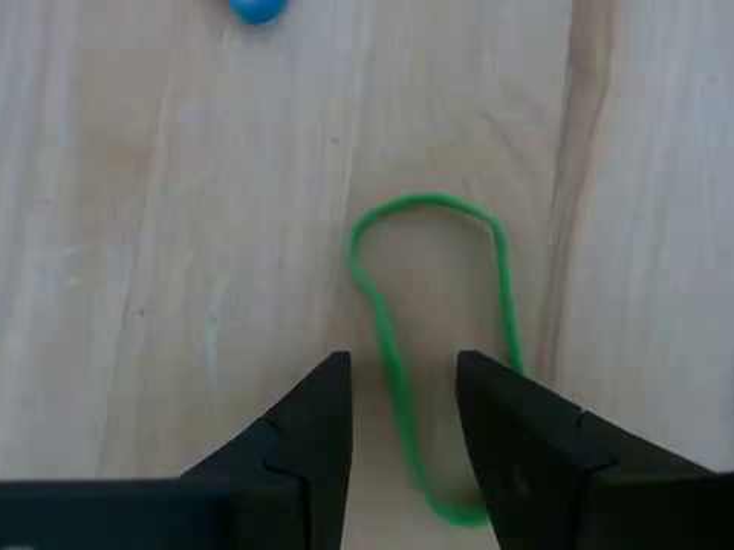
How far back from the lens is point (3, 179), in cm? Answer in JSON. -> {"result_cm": 10.9}
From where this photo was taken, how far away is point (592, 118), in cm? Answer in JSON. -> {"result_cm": 11.2}
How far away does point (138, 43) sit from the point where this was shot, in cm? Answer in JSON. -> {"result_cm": 11.1}
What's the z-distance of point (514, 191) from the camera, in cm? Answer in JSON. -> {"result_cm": 11.1}
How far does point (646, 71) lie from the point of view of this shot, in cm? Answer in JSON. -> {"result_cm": 11.3}
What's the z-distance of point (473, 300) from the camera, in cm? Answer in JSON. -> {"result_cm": 10.9}
